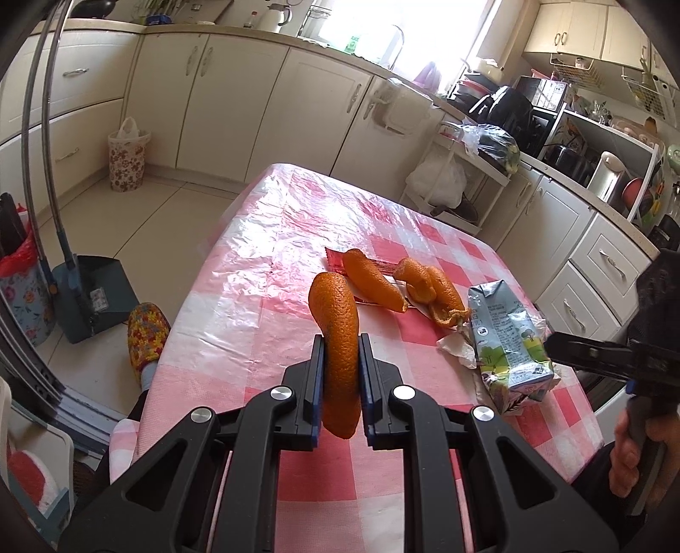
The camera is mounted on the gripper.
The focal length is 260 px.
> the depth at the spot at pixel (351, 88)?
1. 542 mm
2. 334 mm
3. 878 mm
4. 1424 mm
3
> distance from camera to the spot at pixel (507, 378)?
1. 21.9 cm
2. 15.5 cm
2
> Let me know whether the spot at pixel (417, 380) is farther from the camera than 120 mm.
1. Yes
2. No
1
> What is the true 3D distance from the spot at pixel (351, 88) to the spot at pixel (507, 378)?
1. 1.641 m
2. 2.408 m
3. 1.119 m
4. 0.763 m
3
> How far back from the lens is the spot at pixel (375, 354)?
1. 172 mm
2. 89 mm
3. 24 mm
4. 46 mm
1
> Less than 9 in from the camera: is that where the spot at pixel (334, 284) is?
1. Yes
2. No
1
